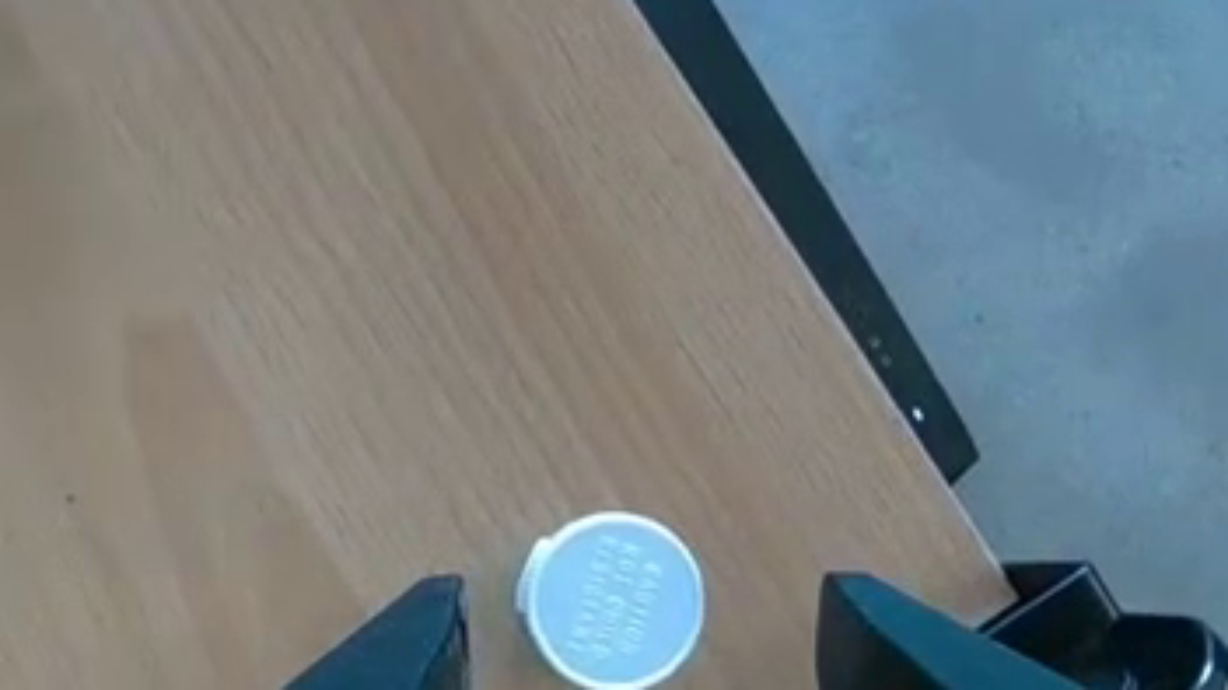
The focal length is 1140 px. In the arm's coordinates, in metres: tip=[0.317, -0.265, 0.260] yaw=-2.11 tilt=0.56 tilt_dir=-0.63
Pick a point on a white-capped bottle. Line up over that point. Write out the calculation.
White-capped bottle: at (614, 607)
Where the gripper would land: (607, 627)
Error right in the picture ~ 0.002 m
Error up in the picture ~ 0.003 m
Picture right, in the arm's axes = (cos(yaw), sin(yaw)) = (cos(-2.11), sin(-2.11)) = (-0.513, -0.858)
Picture up, in the arm's axes = (-sin(yaw), cos(yaw)) = (0.858, -0.513)
Move = error right * picture right + error up * picture up = 0.002 * (-0.513, -0.858) + 0.003 * (0.858, -0.513) = (0.002, -0.003) m
Target = tip + move = (0.317, -0.265) + (0.002, -0.003) = (0.319, -0.268) m
Length of the move = sqrt(0.002**2 + (-0.003)**2) = 0.004 m
Already lined up (within 0.02 m)? 0.004 < 0.02, so yes
